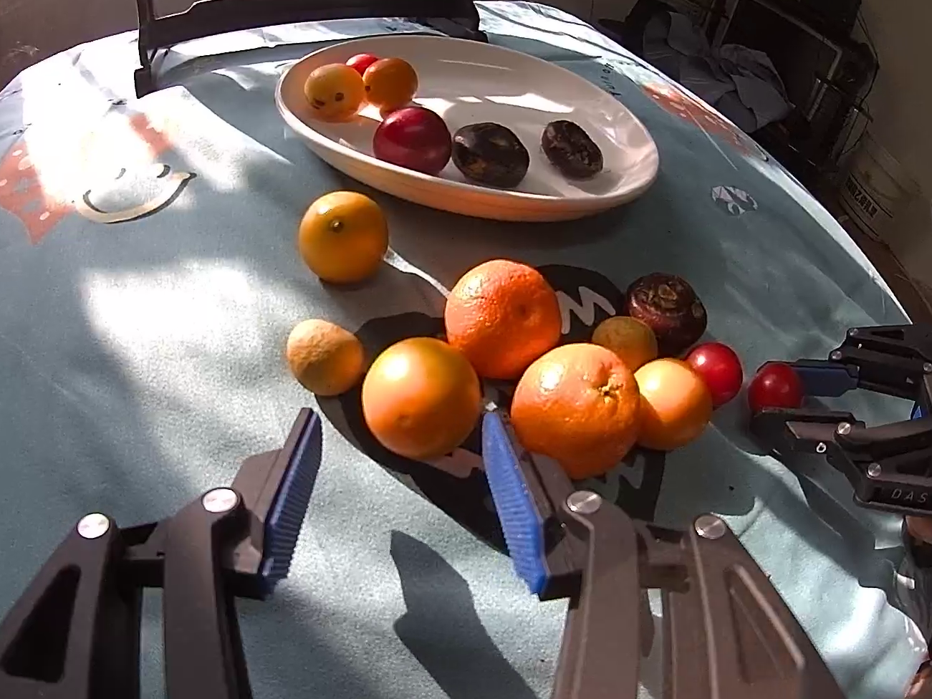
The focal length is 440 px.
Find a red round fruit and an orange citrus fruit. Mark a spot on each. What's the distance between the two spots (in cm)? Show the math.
Red round fruit: pixel (414, 140), depth ≈ 20.9 cm
Orange citrus fruit: pixel (577, 399), depth ≈ 12.3 cm
Gap in the image plane ≈ 12.0 cm
Depth gap = 20.9 - 12.3 = 8.6 cm
Distance = √(gap in the image plane² + depth gap²) = √(12.0² + 8.6²) = 14.8 cm
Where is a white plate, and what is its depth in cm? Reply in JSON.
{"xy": [470, 82], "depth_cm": 33.5}
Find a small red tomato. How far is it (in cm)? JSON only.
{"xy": [716, 363], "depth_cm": 15.3}
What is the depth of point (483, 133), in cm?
22.5
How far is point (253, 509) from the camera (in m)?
0.07
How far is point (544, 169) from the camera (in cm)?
25.6
